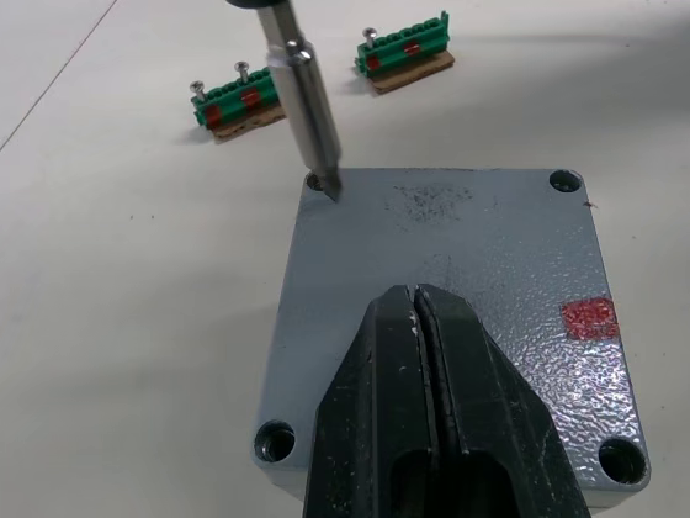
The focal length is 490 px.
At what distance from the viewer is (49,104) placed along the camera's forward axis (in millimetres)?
249

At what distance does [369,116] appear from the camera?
0.22 m

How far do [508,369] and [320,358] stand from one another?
3.5 centimetres

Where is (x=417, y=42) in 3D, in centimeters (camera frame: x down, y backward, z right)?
(-9.9, -22.0, 3.3)

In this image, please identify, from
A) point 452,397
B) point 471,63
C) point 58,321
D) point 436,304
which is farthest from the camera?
point 471,63

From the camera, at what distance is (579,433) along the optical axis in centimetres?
8.1

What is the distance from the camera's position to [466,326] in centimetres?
8.5

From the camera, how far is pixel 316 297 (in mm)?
103

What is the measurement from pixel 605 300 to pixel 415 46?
0.17 metres

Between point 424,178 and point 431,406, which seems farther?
point 424,178

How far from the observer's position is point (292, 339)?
0.10 m

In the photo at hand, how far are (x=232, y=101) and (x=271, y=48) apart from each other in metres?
0.13

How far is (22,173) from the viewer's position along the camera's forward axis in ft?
0.73

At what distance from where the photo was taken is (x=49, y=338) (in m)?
0.17

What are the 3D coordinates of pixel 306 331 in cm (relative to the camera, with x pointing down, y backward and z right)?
(1.5, -9.8, -0.8)

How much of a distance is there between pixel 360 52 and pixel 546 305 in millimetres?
165

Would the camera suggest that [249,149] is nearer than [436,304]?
No

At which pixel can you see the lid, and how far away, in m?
[462,264], 0.105 m
